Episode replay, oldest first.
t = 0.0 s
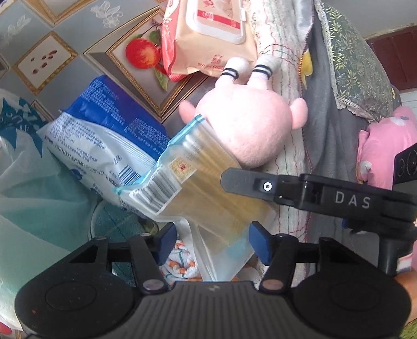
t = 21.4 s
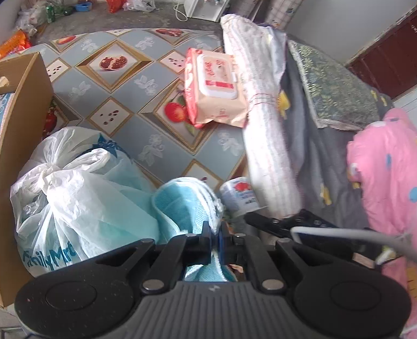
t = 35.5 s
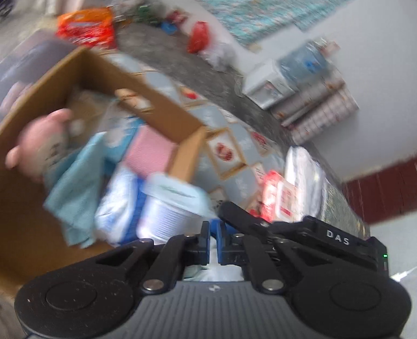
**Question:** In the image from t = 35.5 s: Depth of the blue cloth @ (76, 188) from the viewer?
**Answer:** Relative to the camera, the blue cloth @ (76, 188) sits at a depth of 262 mm.

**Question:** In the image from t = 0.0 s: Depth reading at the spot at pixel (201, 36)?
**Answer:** Looking through the camera, the spot at pixel (201, 36) is about 190 mm away.

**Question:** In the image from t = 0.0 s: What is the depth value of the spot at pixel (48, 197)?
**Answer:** The distance from the camera to the spot at pixel (48, 197) comes out to 114 mm.

